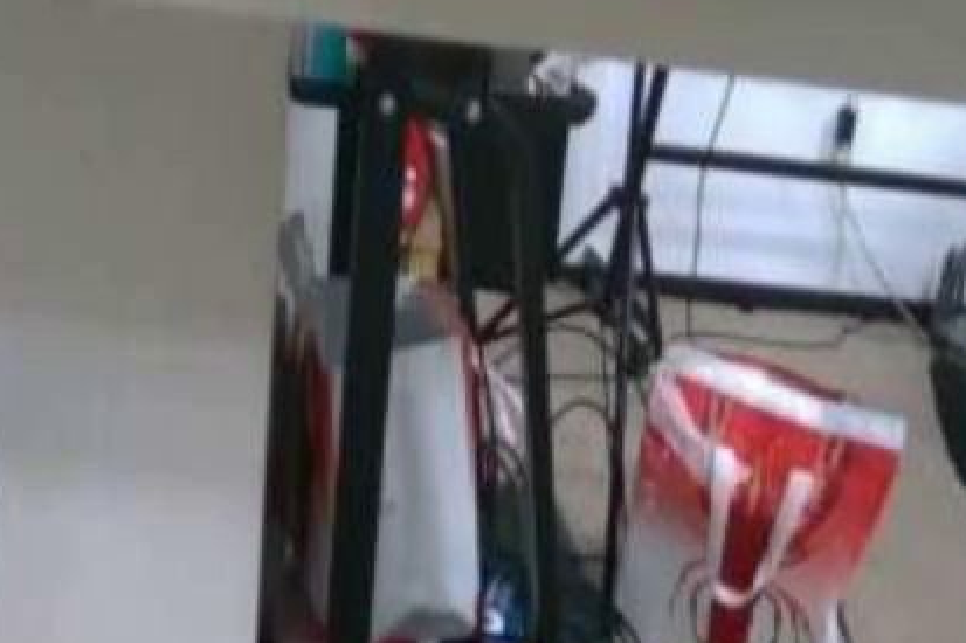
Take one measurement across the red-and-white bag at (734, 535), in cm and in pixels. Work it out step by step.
Physical size ≈ 26.3 cm
Endpoints: (630, 512), (856, 562)
Size in the image = sqrt((856 - 630)^2 + (562 - 512)^2) = 231 px
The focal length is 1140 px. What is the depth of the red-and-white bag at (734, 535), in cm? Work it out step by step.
Distance = focal length * physical size / size in the image = 1140 * 26.3 / 231 = 129.8 cm
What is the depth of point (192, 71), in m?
0.80
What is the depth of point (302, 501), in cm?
120.3
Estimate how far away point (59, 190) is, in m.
0.81
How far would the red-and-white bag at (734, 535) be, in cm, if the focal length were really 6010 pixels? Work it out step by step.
Distance = focal length * physical size / size in the image = 6010 * 26.3 / 231 = 684.3 cm
